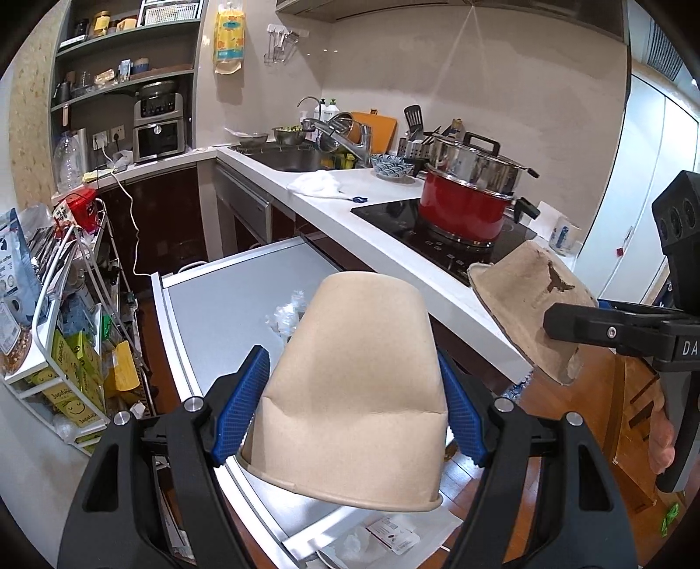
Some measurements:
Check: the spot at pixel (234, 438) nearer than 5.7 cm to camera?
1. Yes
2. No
2
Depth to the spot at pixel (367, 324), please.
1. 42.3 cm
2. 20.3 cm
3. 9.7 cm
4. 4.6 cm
3
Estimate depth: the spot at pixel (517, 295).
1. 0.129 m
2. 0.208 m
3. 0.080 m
1
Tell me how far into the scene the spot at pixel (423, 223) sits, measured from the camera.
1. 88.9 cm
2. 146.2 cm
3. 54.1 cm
3
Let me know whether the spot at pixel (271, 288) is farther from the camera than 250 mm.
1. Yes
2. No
1
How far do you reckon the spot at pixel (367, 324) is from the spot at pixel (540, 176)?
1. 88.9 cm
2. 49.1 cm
1
